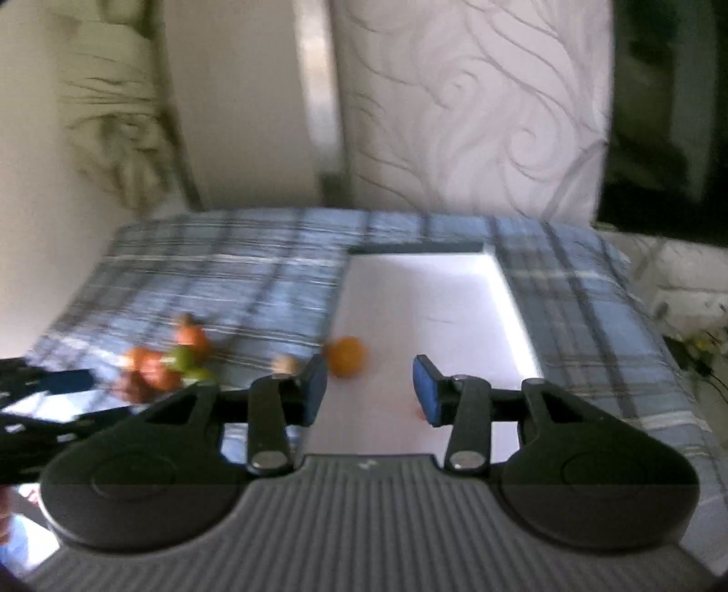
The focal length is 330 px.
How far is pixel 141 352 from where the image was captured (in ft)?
0.954

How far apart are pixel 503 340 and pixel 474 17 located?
0.514 m

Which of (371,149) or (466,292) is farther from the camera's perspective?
(371,149)

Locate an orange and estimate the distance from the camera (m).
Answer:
(346, 355), 0.272 m

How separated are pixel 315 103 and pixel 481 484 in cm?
58.6

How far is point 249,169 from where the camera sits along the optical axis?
62.3 centimetres

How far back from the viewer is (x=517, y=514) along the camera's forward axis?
39 millimetres

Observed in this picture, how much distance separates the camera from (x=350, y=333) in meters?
0.324

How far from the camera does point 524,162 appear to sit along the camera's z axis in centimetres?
55.5

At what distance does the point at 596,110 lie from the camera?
45.6cm

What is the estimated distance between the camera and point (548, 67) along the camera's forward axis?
1.442 ft

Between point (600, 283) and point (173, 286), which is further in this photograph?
point (173, 286)

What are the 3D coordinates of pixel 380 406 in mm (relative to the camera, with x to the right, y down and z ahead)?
(9, 100, 253)

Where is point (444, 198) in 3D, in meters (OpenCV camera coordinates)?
(0.146, -0.158, 0.634)

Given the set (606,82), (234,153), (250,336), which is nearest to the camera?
(250,336)

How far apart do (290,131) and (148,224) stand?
1.118 feet

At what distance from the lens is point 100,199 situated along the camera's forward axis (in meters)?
0.553

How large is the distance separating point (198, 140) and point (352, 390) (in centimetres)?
61.3

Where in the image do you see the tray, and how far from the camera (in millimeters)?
[417,248], 392 millimeters
